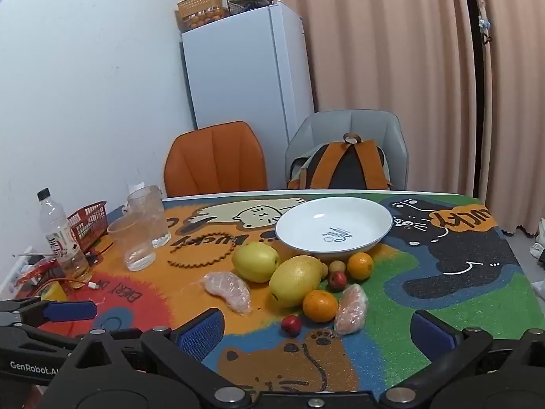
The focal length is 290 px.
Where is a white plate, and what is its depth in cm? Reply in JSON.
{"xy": [330, 225], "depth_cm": 56.3}
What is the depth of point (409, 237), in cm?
50.9
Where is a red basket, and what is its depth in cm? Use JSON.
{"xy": [87, 223], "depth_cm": 67.7}
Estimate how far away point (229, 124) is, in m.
1.256
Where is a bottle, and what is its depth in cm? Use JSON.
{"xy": [66, 253], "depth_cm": 43.4}
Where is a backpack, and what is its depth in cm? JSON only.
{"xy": [338, 165], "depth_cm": 96.3}
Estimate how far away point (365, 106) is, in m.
1.573
